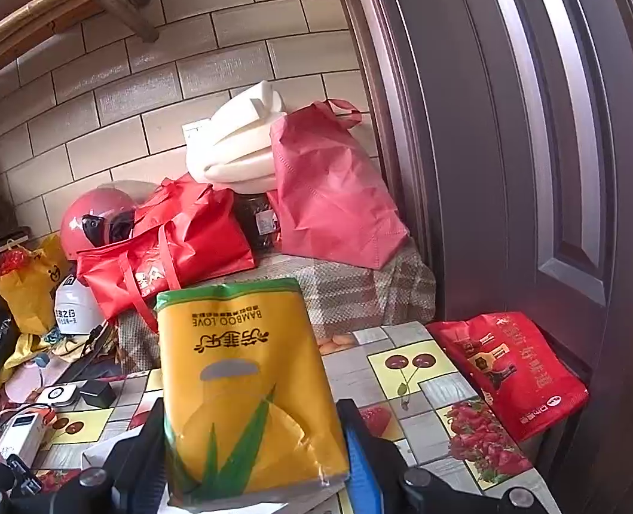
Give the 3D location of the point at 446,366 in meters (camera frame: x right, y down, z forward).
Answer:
(0.219, 0.170, 0.560)

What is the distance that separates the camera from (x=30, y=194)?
96.5cm

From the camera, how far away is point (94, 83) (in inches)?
36.30

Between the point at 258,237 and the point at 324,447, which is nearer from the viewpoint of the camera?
the point at 324,447

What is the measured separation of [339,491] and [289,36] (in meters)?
1.133

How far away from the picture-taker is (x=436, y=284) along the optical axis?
33.14 inches

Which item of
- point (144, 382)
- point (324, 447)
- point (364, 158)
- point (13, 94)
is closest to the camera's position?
point (324, 447)

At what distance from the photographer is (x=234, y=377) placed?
0.316ft

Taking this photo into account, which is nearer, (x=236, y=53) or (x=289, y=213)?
(x=289, y=213)

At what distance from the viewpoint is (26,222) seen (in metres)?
0.983

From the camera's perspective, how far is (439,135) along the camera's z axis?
28.39 inches

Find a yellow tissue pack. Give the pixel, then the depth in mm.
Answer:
(248,391), 95 mm

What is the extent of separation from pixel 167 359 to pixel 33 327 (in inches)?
42.38

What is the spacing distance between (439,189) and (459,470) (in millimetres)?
557

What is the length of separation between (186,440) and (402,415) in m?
0.458

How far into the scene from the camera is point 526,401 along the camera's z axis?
22.98 inches

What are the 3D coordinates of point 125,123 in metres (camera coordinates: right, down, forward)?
(-0.562, -0.434, 0.974)

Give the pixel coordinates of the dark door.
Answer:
[589, 146]

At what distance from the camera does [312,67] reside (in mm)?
1013
